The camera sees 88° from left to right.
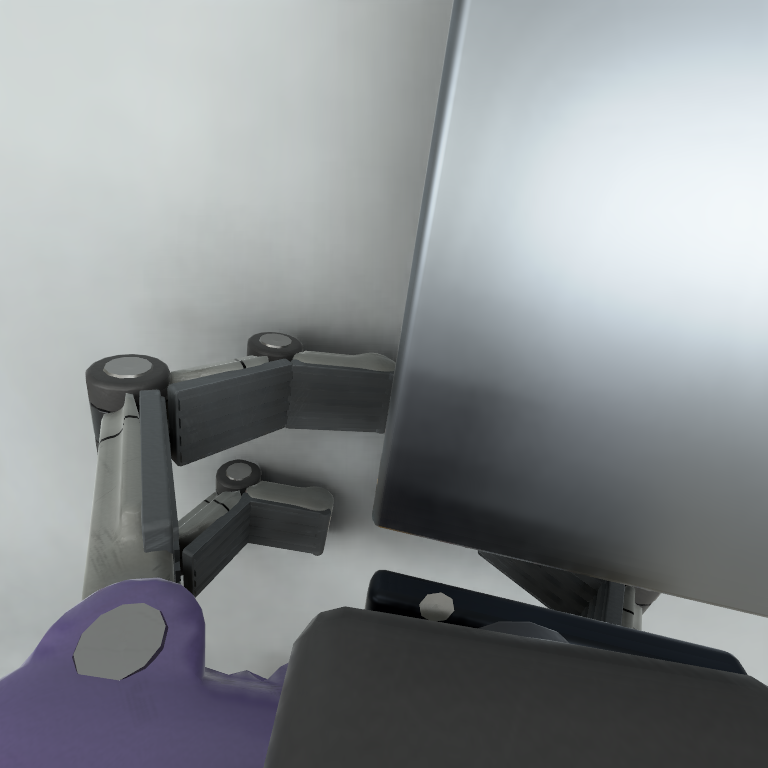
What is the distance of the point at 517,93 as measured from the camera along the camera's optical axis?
40 mm

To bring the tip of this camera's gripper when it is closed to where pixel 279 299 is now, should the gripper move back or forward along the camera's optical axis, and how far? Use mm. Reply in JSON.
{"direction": "back", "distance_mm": 37}

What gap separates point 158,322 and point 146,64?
6.7 cm

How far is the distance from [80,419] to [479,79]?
17.0 centimetres

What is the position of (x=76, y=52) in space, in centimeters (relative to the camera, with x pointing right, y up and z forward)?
(-7.8, 8.4, 10.0)

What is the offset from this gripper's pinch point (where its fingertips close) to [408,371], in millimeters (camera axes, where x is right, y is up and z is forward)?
(1, 18, -97)

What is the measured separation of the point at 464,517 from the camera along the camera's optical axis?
68mm

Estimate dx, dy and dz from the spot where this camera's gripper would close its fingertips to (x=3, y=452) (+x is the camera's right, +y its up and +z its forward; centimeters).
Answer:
(-15.9, -1.2, 0.9)

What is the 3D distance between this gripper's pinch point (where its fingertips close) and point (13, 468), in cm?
15.9

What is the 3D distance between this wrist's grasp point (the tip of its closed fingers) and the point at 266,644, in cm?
12.4

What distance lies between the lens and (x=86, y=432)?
0.150m

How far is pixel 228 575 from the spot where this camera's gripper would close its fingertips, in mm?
97

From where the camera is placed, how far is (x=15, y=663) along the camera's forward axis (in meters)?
0.231

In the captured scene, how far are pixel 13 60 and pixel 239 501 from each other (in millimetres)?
134

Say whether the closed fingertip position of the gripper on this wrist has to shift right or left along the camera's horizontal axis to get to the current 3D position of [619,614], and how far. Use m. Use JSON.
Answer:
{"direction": "right", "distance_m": 0.049}

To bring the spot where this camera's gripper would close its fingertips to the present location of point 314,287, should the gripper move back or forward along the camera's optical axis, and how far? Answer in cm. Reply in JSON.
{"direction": "back", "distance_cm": 4.0}

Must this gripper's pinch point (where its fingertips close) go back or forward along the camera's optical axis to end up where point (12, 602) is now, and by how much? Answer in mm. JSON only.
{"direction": "forward", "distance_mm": 52}

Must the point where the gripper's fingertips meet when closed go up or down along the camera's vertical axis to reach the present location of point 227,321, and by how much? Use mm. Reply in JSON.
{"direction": "up", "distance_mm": 35}

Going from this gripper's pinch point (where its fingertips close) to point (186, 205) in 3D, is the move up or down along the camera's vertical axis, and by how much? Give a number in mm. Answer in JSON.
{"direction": "up", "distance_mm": 66}

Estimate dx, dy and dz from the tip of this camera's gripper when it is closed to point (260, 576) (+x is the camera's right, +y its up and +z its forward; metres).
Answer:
(-0.055, -0.065, 0.013)
